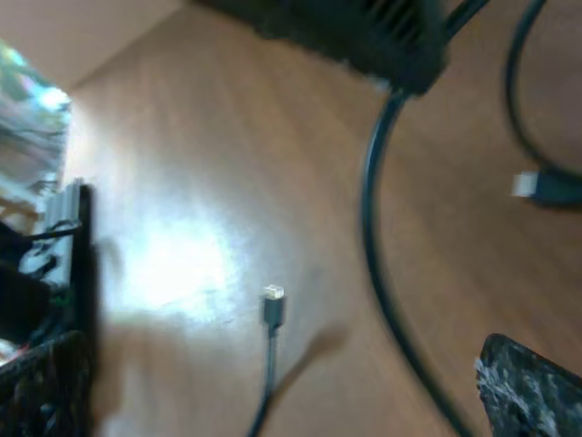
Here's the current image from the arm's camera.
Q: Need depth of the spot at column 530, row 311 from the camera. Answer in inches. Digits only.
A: 8.9
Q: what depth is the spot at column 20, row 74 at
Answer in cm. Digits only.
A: 223.5
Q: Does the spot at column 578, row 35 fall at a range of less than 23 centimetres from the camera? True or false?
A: false
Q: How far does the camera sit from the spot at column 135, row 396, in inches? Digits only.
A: 12.4
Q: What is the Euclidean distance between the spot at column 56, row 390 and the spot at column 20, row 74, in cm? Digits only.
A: 277.9
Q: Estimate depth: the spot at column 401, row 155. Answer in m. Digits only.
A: 0.326
